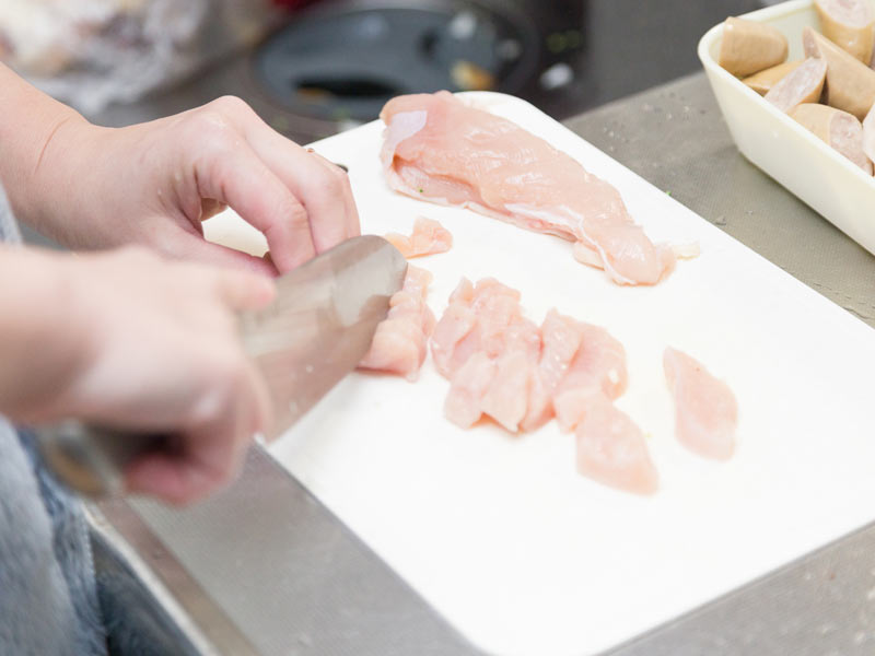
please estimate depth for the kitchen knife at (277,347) 78.7 cm.
